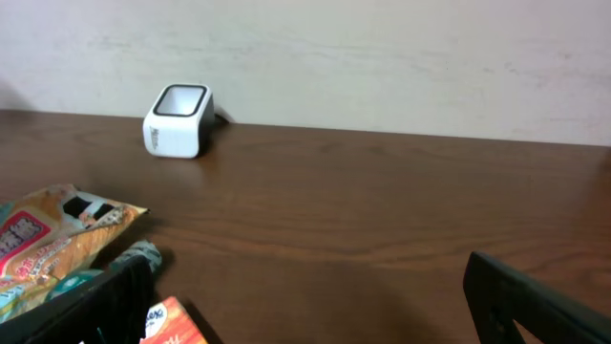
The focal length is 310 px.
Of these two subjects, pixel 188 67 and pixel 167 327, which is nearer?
pixel 167 327

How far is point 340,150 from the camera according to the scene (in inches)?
20.64

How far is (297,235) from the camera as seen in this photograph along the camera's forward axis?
13.53 inches

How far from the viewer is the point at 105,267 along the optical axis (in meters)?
0.29

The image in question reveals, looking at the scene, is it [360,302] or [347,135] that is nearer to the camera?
[360,302]

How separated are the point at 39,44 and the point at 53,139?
194 mm

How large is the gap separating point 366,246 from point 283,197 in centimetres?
12.7

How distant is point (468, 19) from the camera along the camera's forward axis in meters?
0.49

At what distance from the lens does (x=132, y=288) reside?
0.08 metres

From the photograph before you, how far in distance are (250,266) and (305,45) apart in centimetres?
38.1

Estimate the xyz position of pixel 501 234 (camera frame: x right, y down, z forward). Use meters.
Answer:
(0.230, 0.074, 0.355)

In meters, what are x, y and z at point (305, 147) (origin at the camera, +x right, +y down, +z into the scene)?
(0.005, -0.039, 0.527)

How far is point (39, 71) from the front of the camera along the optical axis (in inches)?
23.15

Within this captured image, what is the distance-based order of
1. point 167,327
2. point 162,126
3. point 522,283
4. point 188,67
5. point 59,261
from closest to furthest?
point 522,283, point 167,327, point 59,261, point 162,126, point 188,67

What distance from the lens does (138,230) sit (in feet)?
1.12

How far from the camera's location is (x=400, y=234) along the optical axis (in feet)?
1.15

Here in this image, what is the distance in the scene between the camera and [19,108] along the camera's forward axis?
631 mm

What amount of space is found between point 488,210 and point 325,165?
227mm

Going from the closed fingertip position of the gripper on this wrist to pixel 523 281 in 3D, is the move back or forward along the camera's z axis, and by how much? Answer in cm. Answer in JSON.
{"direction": "back", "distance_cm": 2.1}

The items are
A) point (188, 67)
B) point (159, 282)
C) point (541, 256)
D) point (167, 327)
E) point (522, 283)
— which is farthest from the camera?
point (188, 67)

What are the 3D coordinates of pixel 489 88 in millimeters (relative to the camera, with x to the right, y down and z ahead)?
(325, -143, 535)

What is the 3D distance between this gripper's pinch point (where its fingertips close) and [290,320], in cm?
18.5

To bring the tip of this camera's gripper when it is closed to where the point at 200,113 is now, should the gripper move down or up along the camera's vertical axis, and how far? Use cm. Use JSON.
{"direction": "up", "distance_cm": 12.2}

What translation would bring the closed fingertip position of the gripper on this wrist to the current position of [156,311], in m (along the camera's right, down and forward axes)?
(-0.109, 0.070, 0.135)

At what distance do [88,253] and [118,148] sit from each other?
285 millimetres

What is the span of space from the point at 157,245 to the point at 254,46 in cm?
36.6
